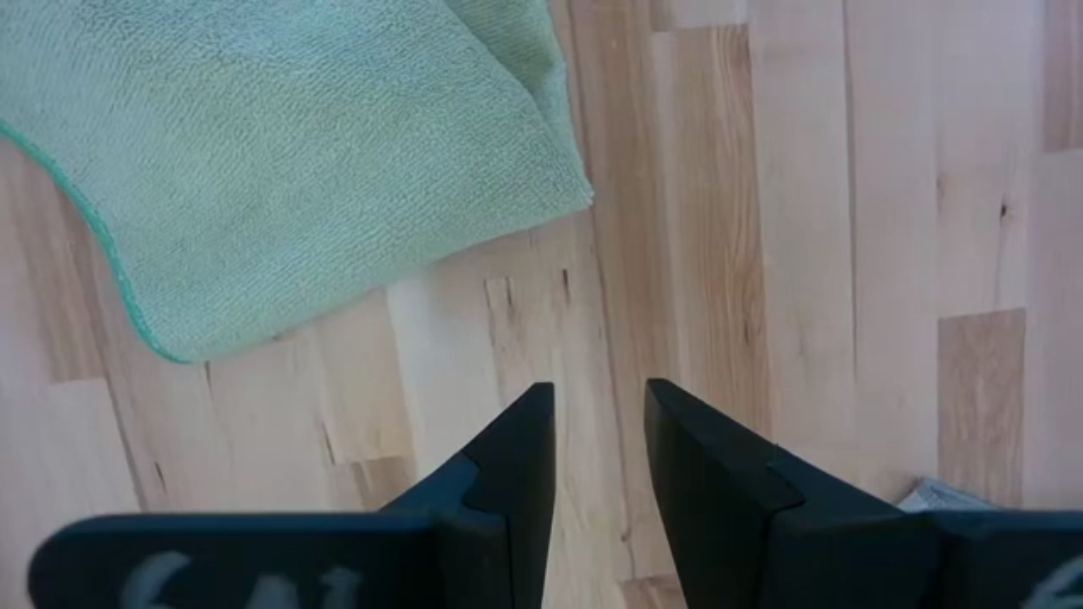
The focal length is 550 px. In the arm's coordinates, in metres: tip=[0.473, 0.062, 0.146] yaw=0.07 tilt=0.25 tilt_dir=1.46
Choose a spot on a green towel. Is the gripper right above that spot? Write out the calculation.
Green towel: at (288, 144)
Going straight down, the gripper lands at: (555, 319)
Offset right in the picture ≈ -0.105 m
Offset up in the picture ≈ 0.073 m
Picture right, in the arm's axes = (cos(yaw), sin(yaw)) = (cos(0.07), sin(0.07)) = (0.998, 0.070)
Picture up, in the arm's axes = (-sin(yaw), cos(yaw)) = (-0.070, 0.998)
Move = offset right × picture right + offset up × picture up = -0.105 × (0.998, 0.070) + 0.073 × (-0.070, 0.998) = (-0.110, 0.066) m
Target = tip + move = (0.473, 0.062) + (-0.110, 0.066) = (0.363, 0.128) m
Distance to move = √((-0.110)² + 0.066²) = 0.128 m
Lined up (within 0.02 m)? 0.128 ≥ 0.02, so no
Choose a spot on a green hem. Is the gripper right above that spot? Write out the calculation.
Green hem: at (98, 229)
Going straight down, the gripper lands at: (555, 319)
Offset right in the picture ≈ -0.196 m
Offset up in the picture ≈ 0.042 m
Picture right, in the arm's axes = (cos(yaw), sin(yaw)) = (cos(0.07), sin(0.07)) = (0.998, 0.070)
Picture up, in the arm's axes = (-sin(yaw), cos(yaw)) = (-0.070, 0.998)
Move = offset right × picture right + offset up × picture up = -0.196 × (0.998, 0.070) + 0.042 × (-0.070, 0.998) = (-0.199, 0.028) m
Target = tip + move = (0.473, 0.062) + (-0.199, 0.028) = (0.274, 0.090) m
Distance to move = √((-0.199)² + 0.028²) = 0.201 m
Lined up (within 0.02 m)? 0.201 ≥ 0.02, so no
